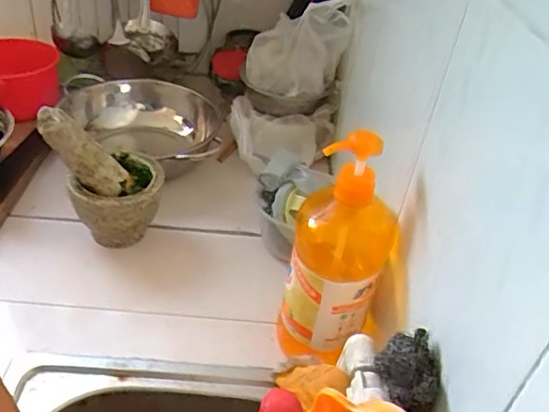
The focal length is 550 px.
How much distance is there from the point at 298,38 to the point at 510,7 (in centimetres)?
54.3

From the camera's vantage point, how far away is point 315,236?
538 mm

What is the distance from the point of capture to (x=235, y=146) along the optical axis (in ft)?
3.06

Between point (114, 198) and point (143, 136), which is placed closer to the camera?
point (114, 198)

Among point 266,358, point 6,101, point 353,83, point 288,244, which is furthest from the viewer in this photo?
point 353,83

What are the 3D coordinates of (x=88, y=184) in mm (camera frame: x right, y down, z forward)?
(-229, -27, 670)

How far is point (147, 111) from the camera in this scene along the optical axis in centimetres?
95.3

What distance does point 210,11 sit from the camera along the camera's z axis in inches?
39.68

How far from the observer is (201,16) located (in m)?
1.02

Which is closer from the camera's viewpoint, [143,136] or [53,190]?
[53,190]

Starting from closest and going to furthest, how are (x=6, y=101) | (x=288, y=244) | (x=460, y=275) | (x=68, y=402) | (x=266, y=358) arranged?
1. (x=460, y=275)
2. (x=68, y=402)
3. (x=266, y=358)
4. (x=288, y=244)
5. (x=6, y=101)

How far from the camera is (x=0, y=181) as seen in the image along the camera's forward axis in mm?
840

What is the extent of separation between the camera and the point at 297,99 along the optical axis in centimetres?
88.8

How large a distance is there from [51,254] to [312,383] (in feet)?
1.34

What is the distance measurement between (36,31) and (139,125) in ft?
1.21

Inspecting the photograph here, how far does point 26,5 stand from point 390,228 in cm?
93.3

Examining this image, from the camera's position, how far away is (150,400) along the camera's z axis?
1.868ft

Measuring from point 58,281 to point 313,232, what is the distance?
1.149 ft

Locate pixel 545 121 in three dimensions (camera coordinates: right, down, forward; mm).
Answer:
(151, -47, 321)

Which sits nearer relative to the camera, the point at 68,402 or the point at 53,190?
the point at 68,402

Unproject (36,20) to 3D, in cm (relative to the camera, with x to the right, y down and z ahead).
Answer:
(-48.7, -37.9, 110.8)

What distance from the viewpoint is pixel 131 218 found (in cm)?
68.2

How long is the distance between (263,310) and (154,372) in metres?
0.16
